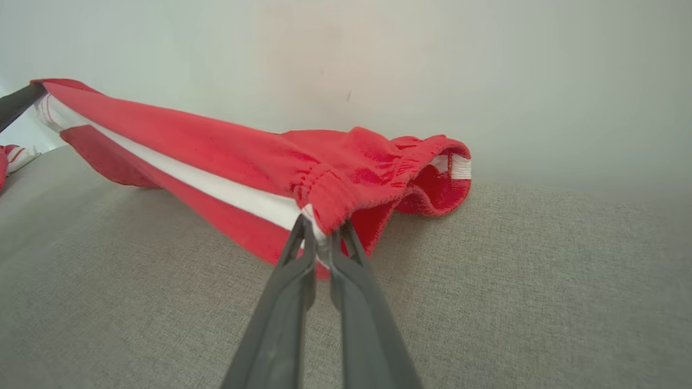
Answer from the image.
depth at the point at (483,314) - 16 cm.
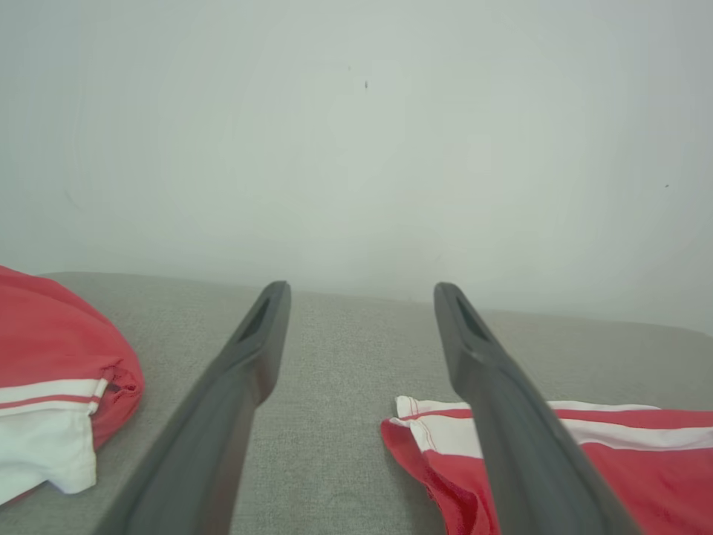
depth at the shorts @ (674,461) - 26 cm.
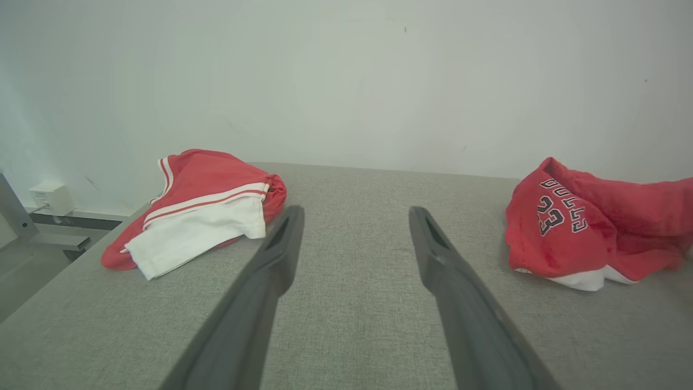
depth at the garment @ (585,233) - 24 cm.
